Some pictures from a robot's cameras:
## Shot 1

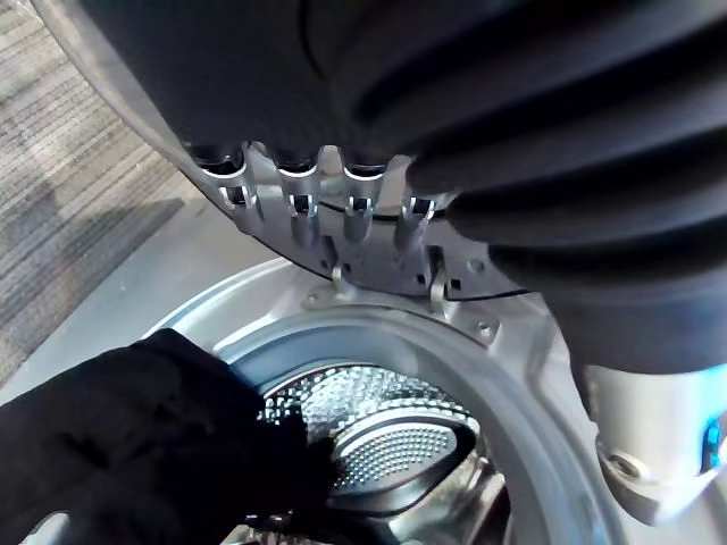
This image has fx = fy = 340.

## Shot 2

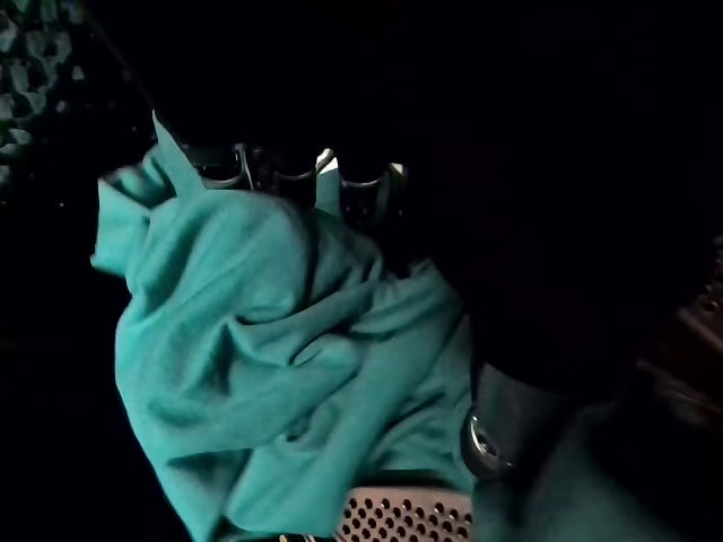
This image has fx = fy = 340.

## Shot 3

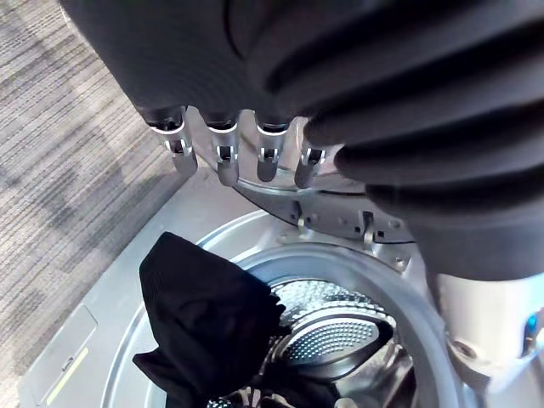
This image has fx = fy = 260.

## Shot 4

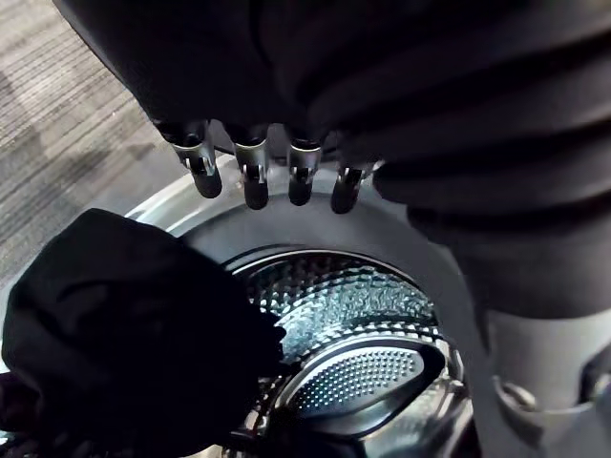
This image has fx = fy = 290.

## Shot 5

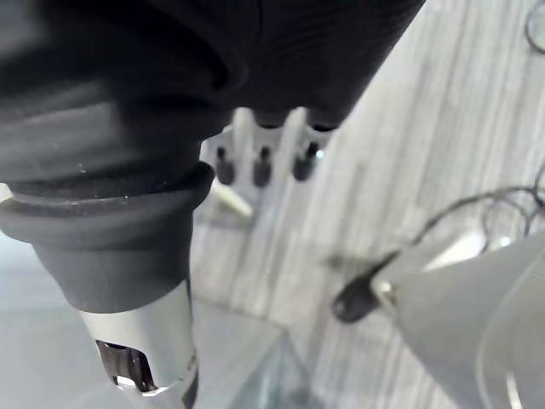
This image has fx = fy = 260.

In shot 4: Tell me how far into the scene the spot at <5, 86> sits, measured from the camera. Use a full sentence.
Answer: From where the picture was taken, the spot at <5, 86> is about 15.0 inches away.
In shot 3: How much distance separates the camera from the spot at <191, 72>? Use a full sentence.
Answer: The spot at <191, 72> appears at a camera distance of 2.8 inches.
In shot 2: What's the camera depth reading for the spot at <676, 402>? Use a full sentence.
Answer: Along the camera's viewing axis, the spot at <676, 402> is 2.3 inches out.
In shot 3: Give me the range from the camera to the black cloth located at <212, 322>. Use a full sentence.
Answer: The distance from the camera to the black cloth located at <212, 322> comes out to 12.5 inches.
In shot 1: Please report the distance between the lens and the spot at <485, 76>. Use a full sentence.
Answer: Measured from the camera, the spot at <485, 76> is 2.1 inches away.
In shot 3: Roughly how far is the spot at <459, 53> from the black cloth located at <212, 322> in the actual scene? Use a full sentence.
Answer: In the real scene, the spot at <459, 53> and the black cloth located at <212, 322> are separated by 13.3 inches, point to point.
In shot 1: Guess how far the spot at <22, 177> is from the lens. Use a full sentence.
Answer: The estimated depth of the spot at <22, 177> from the camera is 16.1 inches.
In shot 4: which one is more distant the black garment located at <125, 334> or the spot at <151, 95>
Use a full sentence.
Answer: Ranking the black garment located at <125, 334> and the spot at <151, 95> by depth, the farther comes out as the black garment located at <125, 334>.
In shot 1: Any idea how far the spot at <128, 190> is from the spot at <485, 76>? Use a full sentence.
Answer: The Euclidean distance from the spot at <128, 190> to the spot at <485, 76> measures 23.3 inches.
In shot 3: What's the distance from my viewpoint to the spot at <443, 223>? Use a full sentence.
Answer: The distance between the lens and the spot at <443, 223> is 2.4 inches.
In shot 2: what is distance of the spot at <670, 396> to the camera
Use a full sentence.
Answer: Judging by eye, the spot at <670, 396> is 2.3 inches from the camera.
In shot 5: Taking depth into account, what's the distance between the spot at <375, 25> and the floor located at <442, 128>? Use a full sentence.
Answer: In the real scene, the spot at <375, 25> and the floor located at <442, 128> are separated by 25.2 inches, point to point.
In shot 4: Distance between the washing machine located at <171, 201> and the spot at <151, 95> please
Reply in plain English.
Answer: Straight-line distance, the washing machine located at <171, 201> to the spot at <151, 95>: 6.8 inches.
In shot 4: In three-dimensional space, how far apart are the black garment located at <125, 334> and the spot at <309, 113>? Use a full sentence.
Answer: The distance of the black garment located at <125, 334> from the spot at <309, 113> is about 10.0 inches.
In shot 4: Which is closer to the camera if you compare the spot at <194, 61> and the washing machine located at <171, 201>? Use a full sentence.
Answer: For the spot at <194, 61> versus the washing machine located at <171, 201>, closer to the camera is the spot at <194, 61>.
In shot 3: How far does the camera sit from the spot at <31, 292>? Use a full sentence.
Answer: The spot at <31, 292> lies at roughly 18.8 inches from the camera.
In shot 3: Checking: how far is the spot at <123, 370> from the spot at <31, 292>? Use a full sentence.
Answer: Measured point to point, the spot at <123, 370> and the spot at <31, 292> are 12.5 inches apart.
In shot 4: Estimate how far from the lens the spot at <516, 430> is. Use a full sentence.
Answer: The estimated depth of the spot at <516, 430> from the camera is 4.3 inches.
